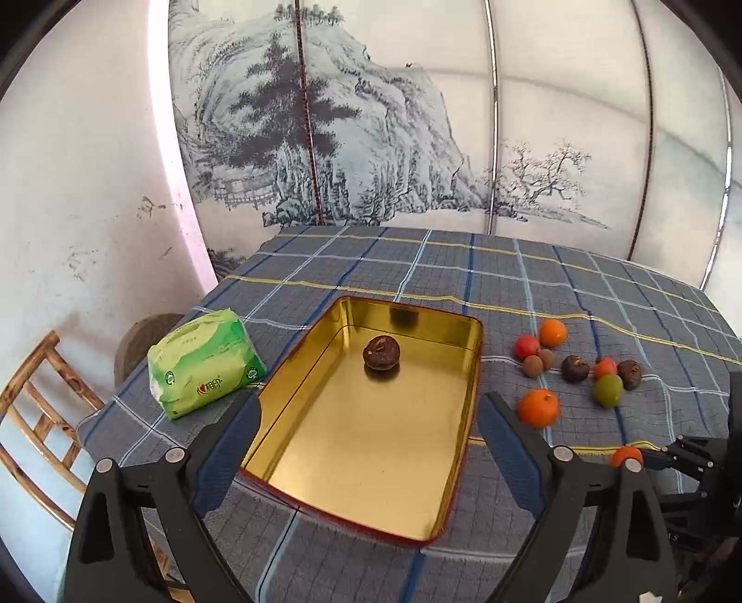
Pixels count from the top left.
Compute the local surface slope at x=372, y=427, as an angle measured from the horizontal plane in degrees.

~0°

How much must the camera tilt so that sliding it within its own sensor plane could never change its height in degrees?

~56°

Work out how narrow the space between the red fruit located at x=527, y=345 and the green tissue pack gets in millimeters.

~291 mm

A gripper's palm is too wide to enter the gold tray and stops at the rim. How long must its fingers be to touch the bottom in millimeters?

~42 mm

